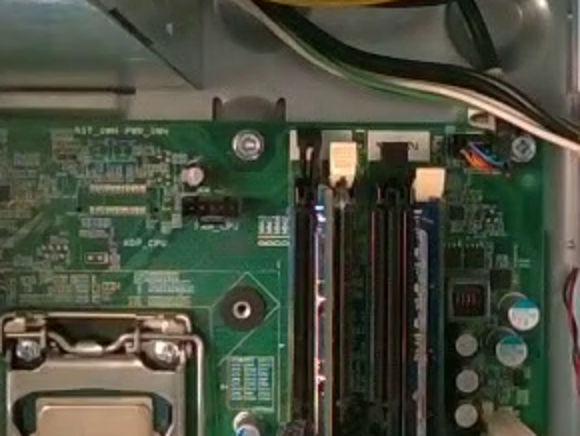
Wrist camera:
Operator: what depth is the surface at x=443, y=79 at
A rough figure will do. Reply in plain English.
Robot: About 21 centimetres from the camera.
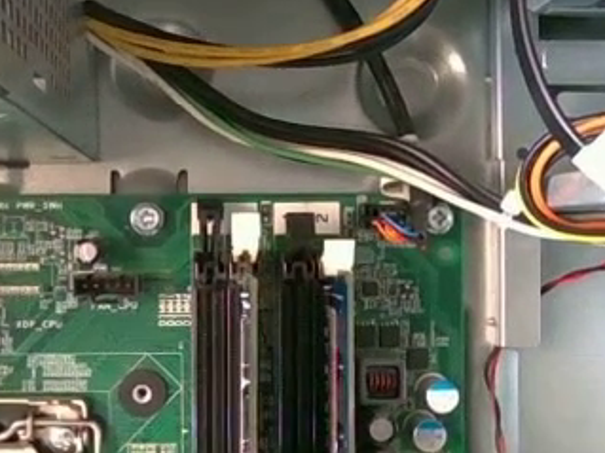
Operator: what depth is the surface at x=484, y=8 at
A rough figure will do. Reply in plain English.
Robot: About 20 centimetres from the camera.
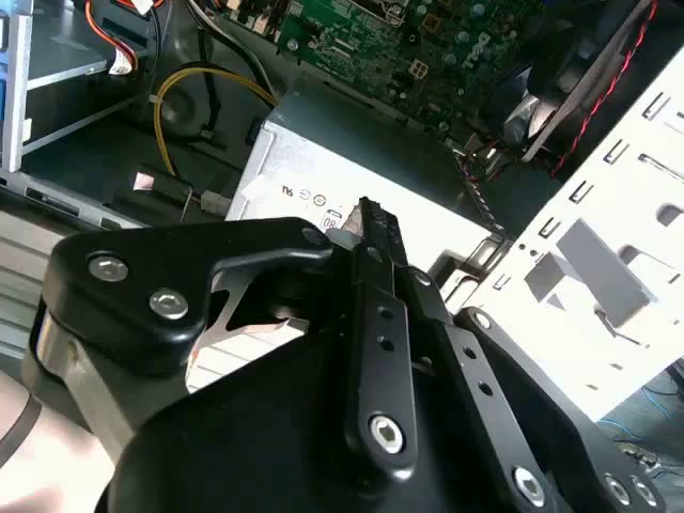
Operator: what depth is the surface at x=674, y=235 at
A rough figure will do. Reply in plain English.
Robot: About 39 centimetres from the camera.
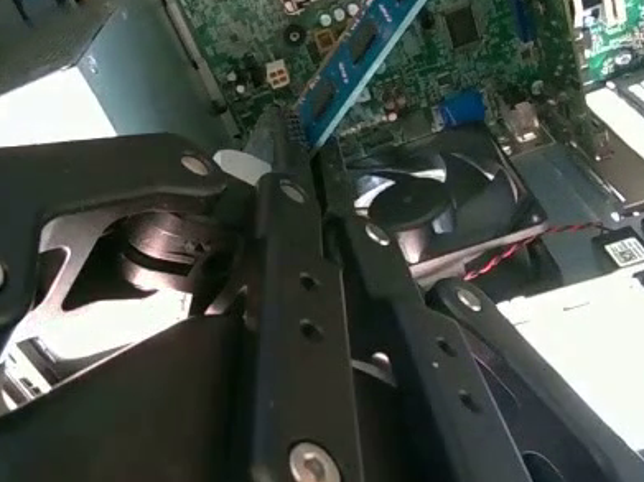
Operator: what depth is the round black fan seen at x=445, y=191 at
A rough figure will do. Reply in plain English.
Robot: About 29 centimetres from the camera.
